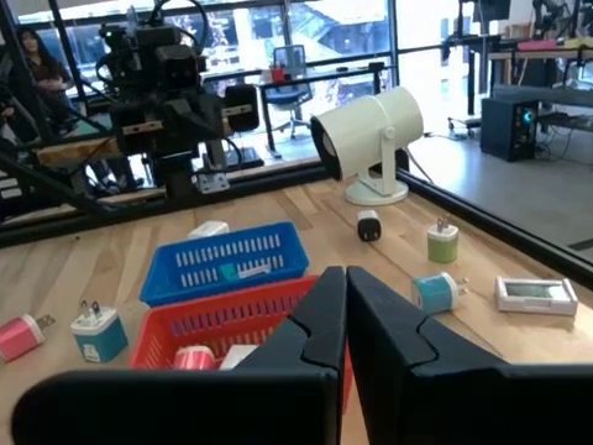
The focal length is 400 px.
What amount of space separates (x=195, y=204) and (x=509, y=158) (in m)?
3.044

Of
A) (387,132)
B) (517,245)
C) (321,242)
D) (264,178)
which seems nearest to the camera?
(517,245)

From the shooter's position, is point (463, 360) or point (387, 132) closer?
point (463, 360)

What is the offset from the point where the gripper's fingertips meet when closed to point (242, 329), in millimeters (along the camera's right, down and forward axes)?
(-61, 74, 241)

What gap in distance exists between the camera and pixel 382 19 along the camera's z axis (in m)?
4.371

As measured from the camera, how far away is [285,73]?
4.016 metres

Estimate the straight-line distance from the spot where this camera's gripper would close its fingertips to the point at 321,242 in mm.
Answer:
426

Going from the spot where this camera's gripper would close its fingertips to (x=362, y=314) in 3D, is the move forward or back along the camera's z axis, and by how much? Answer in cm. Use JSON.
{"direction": "back", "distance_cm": 2.5}

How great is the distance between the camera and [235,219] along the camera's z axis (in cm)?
65.2

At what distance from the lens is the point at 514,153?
3079 millimetres

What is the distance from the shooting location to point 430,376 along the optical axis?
0.055 metres

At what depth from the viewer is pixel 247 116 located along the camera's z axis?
560 millimetres

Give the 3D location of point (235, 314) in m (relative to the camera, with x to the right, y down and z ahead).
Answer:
(-0.052, 0.078, 0.346)

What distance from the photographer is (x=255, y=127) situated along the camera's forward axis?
22.42 inches

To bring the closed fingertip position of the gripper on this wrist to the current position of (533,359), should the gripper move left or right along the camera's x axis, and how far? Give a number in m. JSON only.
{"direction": "right", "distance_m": 0.168}

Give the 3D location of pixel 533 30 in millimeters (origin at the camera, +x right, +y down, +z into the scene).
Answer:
(1992, -1617, 3279)

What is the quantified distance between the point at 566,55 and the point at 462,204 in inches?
115.78

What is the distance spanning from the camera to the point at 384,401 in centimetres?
7.1

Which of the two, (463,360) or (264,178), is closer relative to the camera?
(463,360)

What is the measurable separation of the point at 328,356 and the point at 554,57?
3508 mm

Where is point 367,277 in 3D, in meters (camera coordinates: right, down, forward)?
(0.017, 0.013, 0.097)

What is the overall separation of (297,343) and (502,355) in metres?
0.307

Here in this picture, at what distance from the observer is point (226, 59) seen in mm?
4262

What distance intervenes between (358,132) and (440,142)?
3544 mm

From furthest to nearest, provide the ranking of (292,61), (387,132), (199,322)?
(292,61) > (387,132) > (199,322)

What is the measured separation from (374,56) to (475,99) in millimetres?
1261
